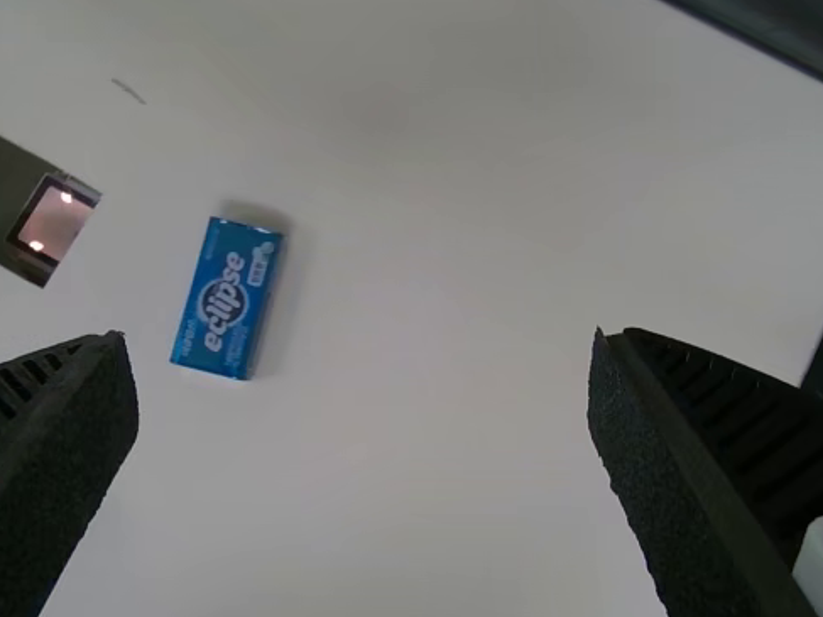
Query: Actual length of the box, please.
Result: Roughly 76 millimeters.
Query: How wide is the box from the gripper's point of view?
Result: roughly 39 millimeters
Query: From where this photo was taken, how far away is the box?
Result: Around 332 millimeters.
